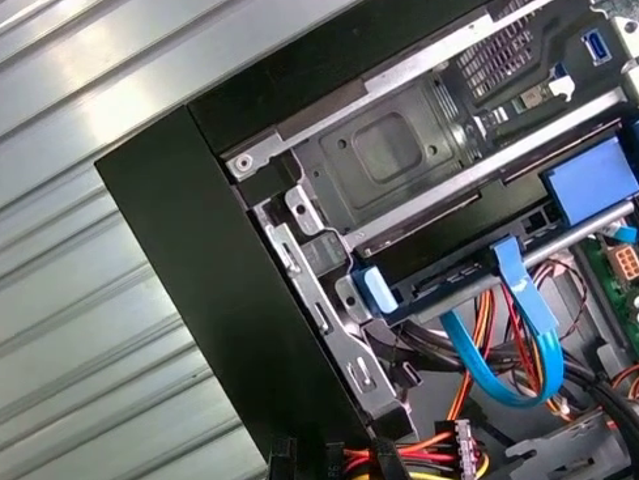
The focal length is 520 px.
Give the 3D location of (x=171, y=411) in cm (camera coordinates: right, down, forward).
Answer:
(-10.1, 11.7, 34.5)

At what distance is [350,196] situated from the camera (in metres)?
0.332

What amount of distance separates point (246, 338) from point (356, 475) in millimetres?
56

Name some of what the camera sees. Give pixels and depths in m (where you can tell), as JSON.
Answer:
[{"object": "grey metal drive cage", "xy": [397, 154], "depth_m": 0.330}, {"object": "looped light-blue flat cable", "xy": [486, 378]}]

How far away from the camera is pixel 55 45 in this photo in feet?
1.092

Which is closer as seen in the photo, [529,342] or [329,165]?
[529,342]

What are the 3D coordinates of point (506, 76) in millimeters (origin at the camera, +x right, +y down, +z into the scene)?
(93, -81, 261)

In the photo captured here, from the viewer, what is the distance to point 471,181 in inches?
7.12

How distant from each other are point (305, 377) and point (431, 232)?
0.067 m

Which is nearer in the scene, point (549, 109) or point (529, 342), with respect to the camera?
point (549, 109)

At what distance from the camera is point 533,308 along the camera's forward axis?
0.563ft

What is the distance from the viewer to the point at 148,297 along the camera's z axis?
342 mm

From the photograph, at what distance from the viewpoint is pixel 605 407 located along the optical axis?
279 mm

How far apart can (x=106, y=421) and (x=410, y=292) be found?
0.263 m

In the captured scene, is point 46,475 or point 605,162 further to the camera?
point 46,475

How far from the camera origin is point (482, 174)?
18.1cm

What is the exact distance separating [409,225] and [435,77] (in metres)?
0.177

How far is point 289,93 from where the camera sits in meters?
0.161
